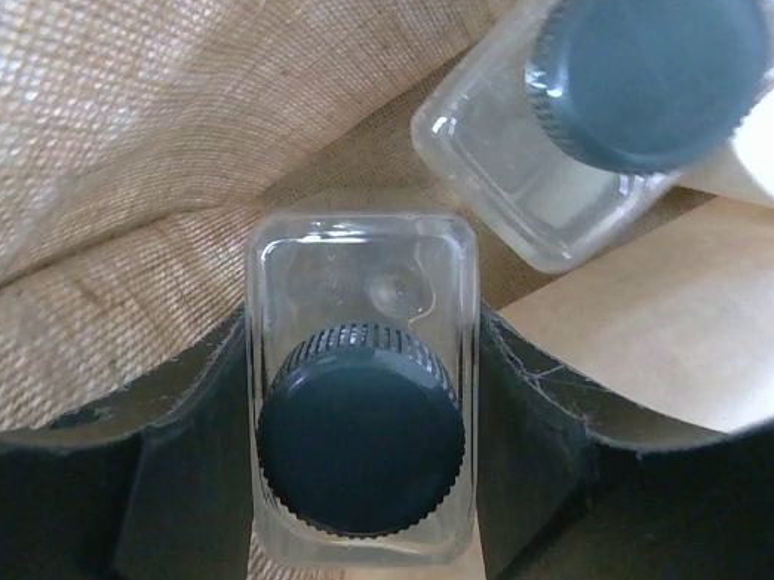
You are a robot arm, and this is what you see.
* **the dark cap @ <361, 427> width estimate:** 4 cm
